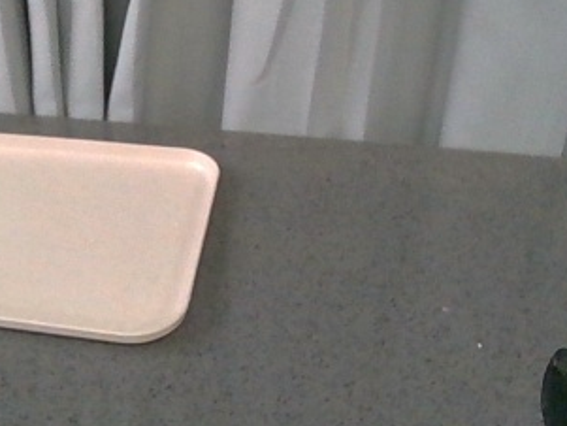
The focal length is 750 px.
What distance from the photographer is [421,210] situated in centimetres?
59.3

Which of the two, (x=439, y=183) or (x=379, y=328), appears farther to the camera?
(x=439, y=183)

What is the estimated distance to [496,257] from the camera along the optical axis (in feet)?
1.803

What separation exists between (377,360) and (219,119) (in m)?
0.318

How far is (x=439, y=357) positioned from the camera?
45.9 centimetres

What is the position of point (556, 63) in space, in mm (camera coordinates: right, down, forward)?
(209, -117, 615)

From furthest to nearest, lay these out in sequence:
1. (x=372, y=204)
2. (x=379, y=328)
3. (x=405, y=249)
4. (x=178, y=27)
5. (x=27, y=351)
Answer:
1. (x=178, y=27)
2. (x=372, y=204)
3. (x=405, y=249)
4. (x=379, y=328)
5. (x=27, y=351)

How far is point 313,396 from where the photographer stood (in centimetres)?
42.1

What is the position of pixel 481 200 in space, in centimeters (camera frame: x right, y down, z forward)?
(15.2, -1.0, 61.3)

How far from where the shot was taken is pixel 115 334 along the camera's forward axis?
17.20 inches

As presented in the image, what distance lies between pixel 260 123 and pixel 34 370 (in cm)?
33.2

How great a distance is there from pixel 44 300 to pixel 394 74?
35.4 cm

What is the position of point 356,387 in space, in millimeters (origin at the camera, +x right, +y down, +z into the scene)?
(40, 98, 432)

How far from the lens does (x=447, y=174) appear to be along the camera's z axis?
645 millimetres

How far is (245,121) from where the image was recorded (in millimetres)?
674

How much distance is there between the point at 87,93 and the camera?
0.667 meters

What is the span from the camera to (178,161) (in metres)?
0.615

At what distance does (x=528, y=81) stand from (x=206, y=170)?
0.873 feet

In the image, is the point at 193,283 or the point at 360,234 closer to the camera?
the point at 193,283

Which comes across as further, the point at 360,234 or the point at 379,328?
the point at 360,234

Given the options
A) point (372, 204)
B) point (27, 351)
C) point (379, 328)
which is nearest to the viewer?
point (27, 351)

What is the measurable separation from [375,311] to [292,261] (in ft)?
0.228

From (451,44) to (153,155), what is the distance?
0.854 feet
